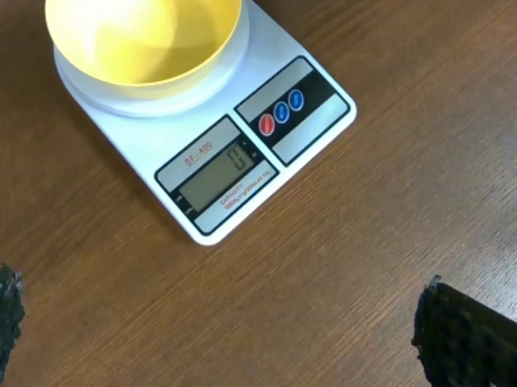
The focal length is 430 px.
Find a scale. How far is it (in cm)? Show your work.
Position in the image: (214, 143)
Opposite edges: (124, 156), (276, 24)
Size in pixels = √((276 - 124)² + (156 - 24)²) = 201 px
Real size ≈ 15.1 cm
Distance from the camera = focal length · real size / size in pixels = 430 · 15.1 / 201 = 32.3 cm
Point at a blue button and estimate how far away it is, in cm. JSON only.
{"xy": [295, 96], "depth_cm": 30.9}
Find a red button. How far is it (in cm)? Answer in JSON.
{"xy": [267, 120], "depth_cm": 30.2}
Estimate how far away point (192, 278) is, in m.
0.287
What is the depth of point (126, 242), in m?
0.295
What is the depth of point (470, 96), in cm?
33.2
